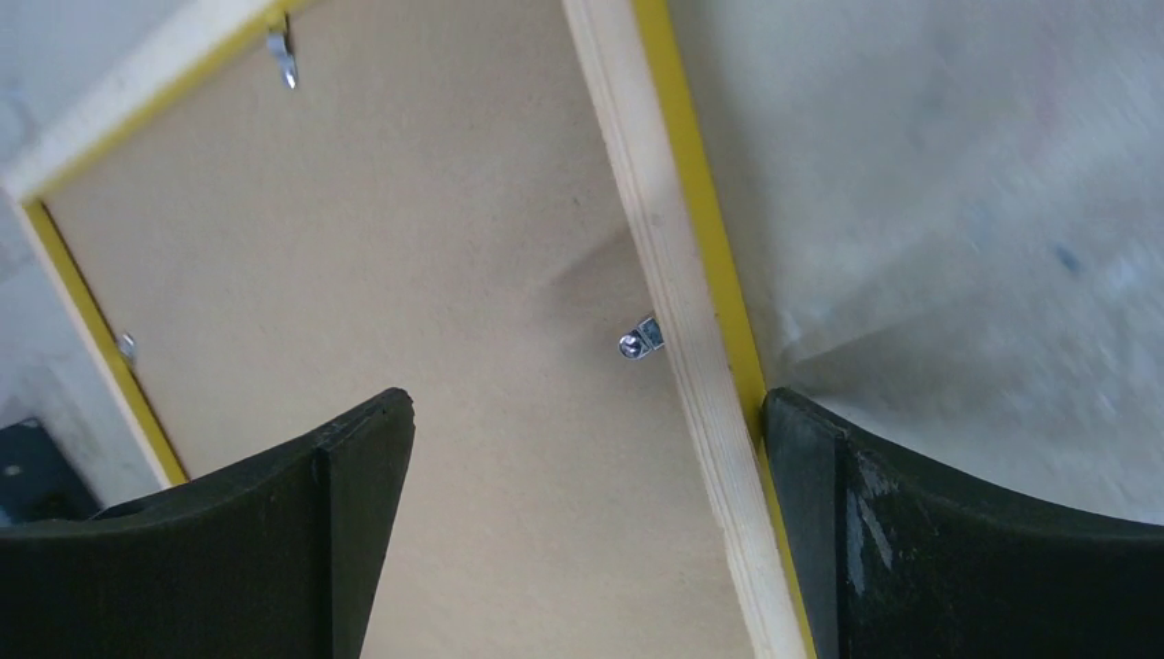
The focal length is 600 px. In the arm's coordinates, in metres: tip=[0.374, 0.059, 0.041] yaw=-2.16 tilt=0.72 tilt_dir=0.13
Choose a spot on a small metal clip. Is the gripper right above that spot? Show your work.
Small metal clip: at (640, 342)
Spot straight below the gripper: (632, 363)
Gap right in the picture ≈ 0.003 m
Gap up in the picture ≈ 0.007 m
Picture right, in the arm's axes = (cos(yaw), sin(yaw)) = (cos(-2.16), sin(-2.16)) = (-0.556, -0.831)
Picture up, in the arm's axes = (-sin(yaw), cos(yaw)) = (0.831, -0.556)
Move = gap right · picture right + gap up · picture up = 0.003 · (-0.556, -0.831) + 0.007 · (0.831, -0.556) = (0.004, -0.006) m
New position = tip + move = (0.374, 0.059) + (0.004, -0.006) = (0.378, 0.053) m
Distance to move = √(0.004² + (-0.006)²) = 0.007 m
Lined up (within 0.02 m)? 0.007 < 0.02, so yes
